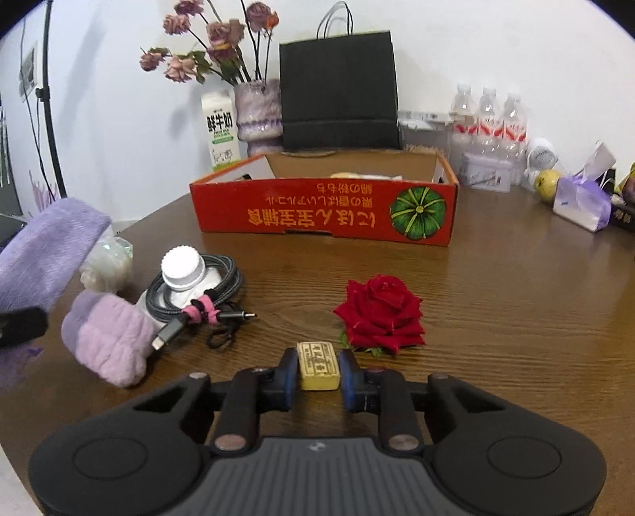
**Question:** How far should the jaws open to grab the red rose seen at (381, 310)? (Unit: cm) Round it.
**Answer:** That'd be about 5 centimeters.

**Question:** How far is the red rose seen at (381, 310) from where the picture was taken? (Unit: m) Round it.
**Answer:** 0.18 meters from the camera.

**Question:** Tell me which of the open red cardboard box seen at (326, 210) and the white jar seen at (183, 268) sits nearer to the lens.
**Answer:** The white jar is the nearer one.

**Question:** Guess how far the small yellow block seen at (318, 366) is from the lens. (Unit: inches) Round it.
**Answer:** Depth: 6 inches.

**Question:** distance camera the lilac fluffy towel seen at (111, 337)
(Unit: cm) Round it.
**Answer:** About 15 centimeters.

